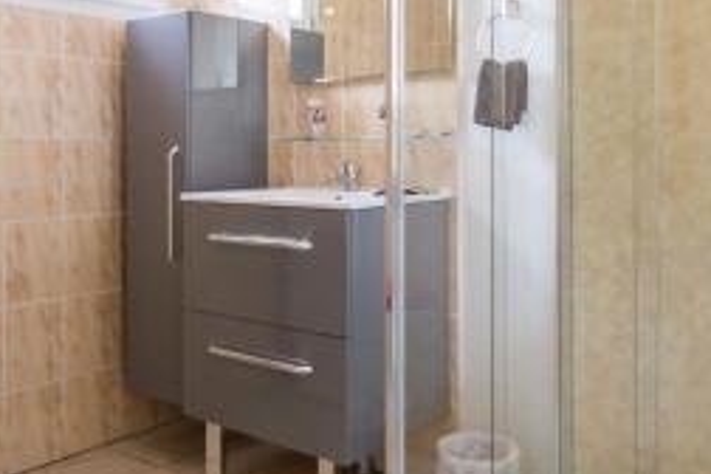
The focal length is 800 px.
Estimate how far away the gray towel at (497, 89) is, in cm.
185.3
